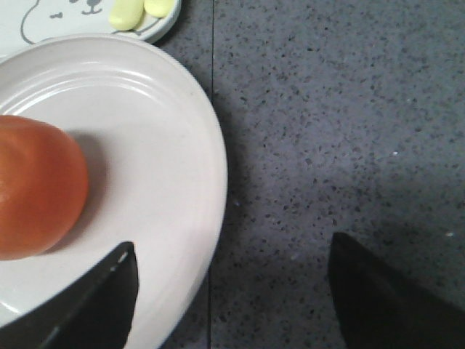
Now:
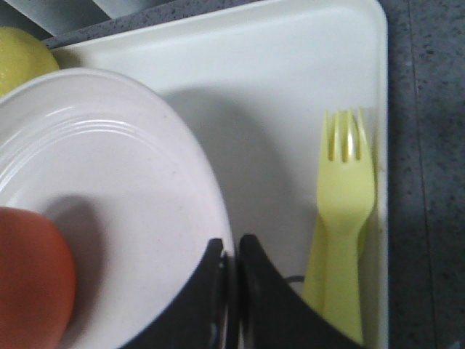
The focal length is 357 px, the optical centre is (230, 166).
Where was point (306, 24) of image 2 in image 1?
out of view
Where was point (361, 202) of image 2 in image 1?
out of view
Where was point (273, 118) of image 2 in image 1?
out of view
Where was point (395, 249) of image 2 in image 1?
out of view
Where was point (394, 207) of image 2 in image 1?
out of view
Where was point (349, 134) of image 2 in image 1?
out of view
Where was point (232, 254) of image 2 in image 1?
on the gripper
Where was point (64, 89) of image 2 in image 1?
out of view
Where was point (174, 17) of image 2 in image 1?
out of view
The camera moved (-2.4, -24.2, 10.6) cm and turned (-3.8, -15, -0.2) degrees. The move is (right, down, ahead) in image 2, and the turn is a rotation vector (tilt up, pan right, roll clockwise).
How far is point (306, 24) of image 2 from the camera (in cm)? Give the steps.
Match in image 1: out of view, so can't triangulate
Depth by eye ≈ 20.7 cm
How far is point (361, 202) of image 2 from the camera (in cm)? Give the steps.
Match in image 1: out of view, so can't triangulate
Depth by eye ≈ 15.2 cm
